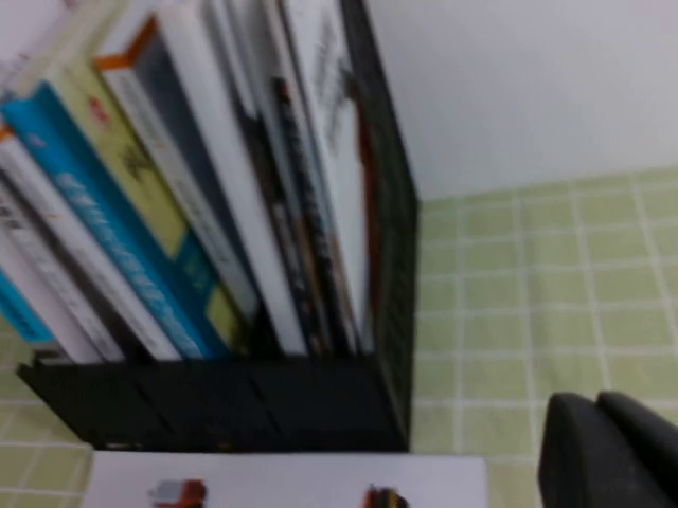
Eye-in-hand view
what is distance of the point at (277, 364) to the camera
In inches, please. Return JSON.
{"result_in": 14.8}
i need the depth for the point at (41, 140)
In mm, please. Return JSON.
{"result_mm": 300}
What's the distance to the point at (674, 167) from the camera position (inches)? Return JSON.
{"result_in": 20.7}
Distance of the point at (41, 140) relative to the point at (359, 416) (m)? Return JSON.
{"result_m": 0.236}
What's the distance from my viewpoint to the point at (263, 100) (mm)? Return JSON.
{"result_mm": 301}
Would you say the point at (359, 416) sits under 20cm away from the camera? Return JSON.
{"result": false}
